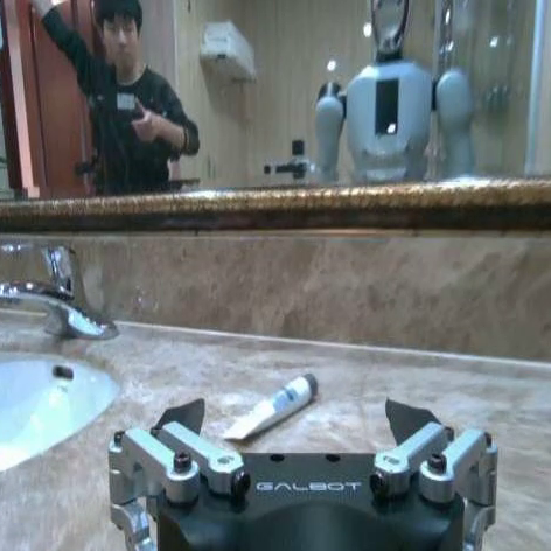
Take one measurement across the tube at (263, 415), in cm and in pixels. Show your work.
Real size ≈ 11.3 cm
Edge pixels: (228, 440), (316, 381)
Apparent size = sqrt((316 - 228)^2 + (440 - 381)^2) = 106 px
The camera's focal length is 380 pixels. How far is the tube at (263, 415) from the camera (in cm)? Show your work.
Distance from the camera = focal length * real size / apparent size = 380 * 11.3 / 106 = 40.5 cm
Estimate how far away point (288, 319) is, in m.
0.597
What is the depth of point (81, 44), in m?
1.693
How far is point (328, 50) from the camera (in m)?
2.671
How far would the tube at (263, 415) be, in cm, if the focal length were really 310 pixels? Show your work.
Distance from the camera = focal length * real size / apparent size = 310 * 11.3 / 106 = 33.0 cm
